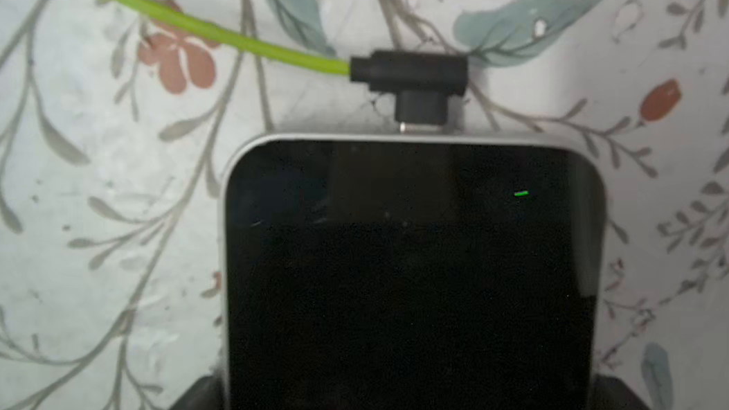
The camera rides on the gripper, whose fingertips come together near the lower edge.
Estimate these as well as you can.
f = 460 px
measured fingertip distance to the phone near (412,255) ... 3cm.
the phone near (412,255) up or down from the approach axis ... Up.
